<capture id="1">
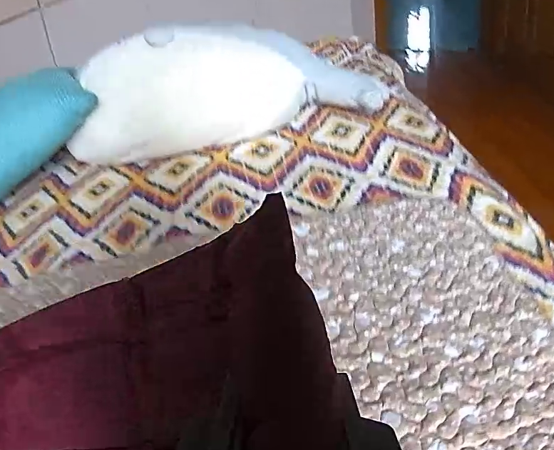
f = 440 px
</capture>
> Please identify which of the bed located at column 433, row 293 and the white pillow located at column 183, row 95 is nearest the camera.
the bed
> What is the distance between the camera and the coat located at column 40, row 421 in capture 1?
about 223 millimeters
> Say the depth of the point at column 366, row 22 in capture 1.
about 2252 millimeters
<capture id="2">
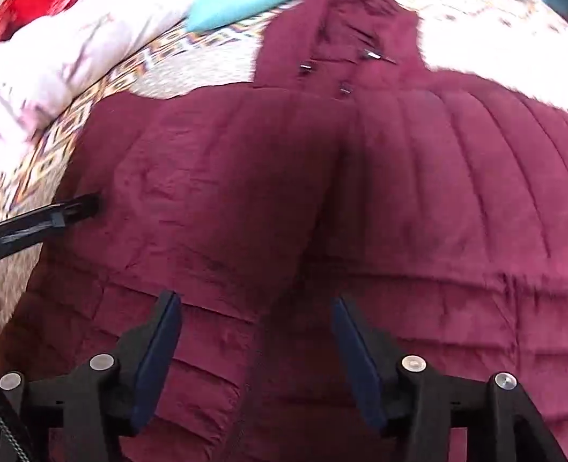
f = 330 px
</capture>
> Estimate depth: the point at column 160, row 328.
about 91 millimeters
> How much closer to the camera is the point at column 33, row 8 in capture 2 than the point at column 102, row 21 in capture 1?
844 millimeters
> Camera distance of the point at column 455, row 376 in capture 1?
about 299 millimeters
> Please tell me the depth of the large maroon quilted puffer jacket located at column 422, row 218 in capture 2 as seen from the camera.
about 201 millimeters
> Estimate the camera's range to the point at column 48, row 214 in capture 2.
about 174 millimeters
